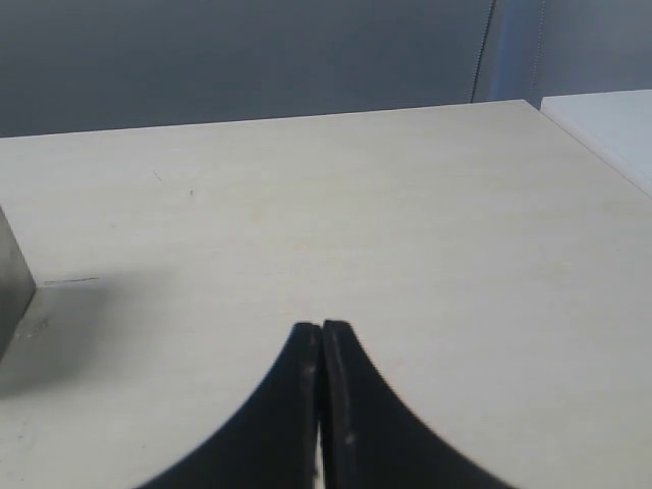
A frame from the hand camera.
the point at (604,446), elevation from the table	0 millimeters.
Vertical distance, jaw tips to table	173 millimeters.
